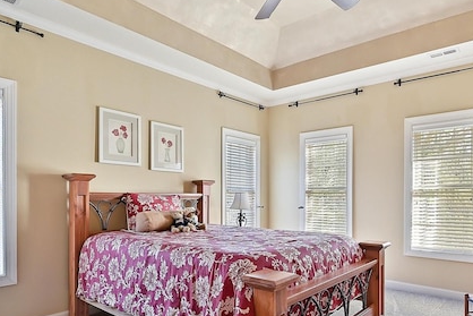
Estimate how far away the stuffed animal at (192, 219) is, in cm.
371.5
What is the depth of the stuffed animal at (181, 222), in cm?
352.0
